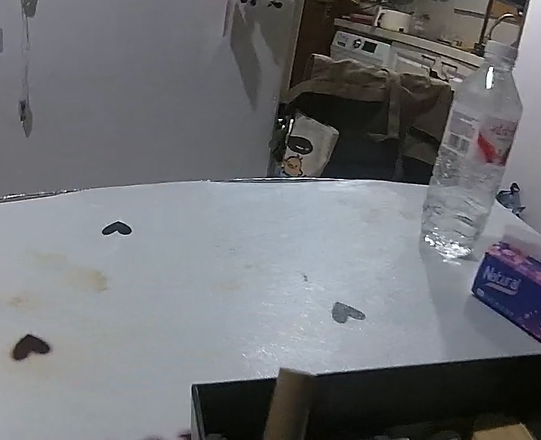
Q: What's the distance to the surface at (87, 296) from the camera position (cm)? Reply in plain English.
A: The camera's distance to the surface at (87, 296) comes out to 35.0 cm.
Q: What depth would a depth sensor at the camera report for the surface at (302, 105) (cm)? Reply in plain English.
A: The camera is separated from the surface at (302, 105) by 114.0 cm.
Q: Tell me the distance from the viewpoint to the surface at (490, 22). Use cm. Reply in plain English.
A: The depth of the surface at (490, 22) is 231.9 cm.
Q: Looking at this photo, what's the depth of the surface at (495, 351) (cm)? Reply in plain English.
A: The camera's distance to the surface at (495, 351) comes out to 35.0 cm.
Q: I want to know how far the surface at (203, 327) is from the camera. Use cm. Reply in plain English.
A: The distance from the camera to the surface at (203, 327) is 33.4 cm.
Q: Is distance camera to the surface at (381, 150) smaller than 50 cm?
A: no
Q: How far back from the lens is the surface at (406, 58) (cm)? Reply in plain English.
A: In camera coordinates, the surface at (406, 58) has a depth of 239.8 cm.
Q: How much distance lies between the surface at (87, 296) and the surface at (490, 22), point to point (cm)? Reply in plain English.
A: Going straight from the surface at (87, 296) to the surface at (490, 22) covers 262.6 cm.
